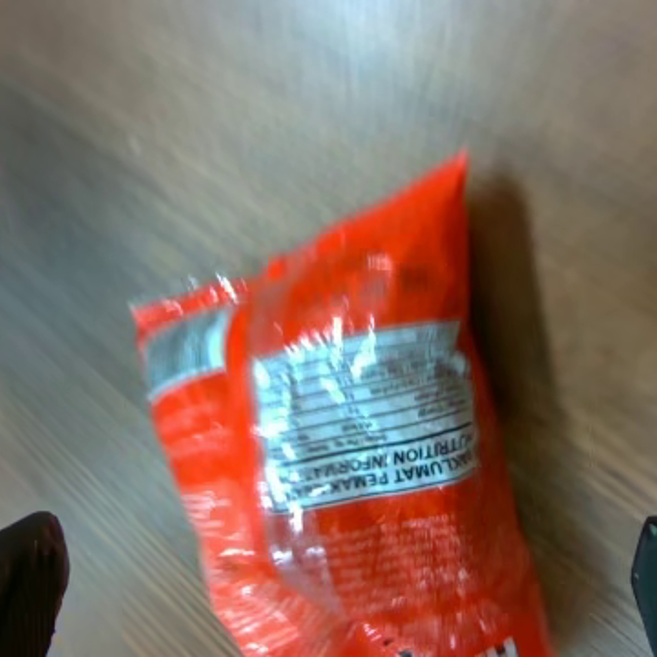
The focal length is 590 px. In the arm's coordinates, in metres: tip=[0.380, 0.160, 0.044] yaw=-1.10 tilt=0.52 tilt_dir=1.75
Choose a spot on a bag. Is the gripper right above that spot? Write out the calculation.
Bag: at (325, 422)
Where the gripper would land: (395, 491)
Offset right in the picture ~ -0.013 m
Offset up in the picture ~ 0.012 m
Picture right, in the arm's axes = (cos(yaw), sin(yaw)) = (cos(-1.10), sin(-1.10)) = (0.454, -0.891)
Picture up, in the arm's axes = (-sin(yaw), cos(yaw)) = (0.891, 0.454)
Move = offset right * picture right + offset up * picture up = -0.013 * (0.454, -0.891) + 0.012 * (0.891, 0.454) = (0.005, 0.017) m
Target = tip + move = (0.380, 0.160) + (0.005, 0.017) = (0.385, 0.177) m
Length of the move = sqrt(0.005**2 + 0.017**2) = 0.018 m
Lined up (within 0.02 m)? 0.018 < 0.02, so yes
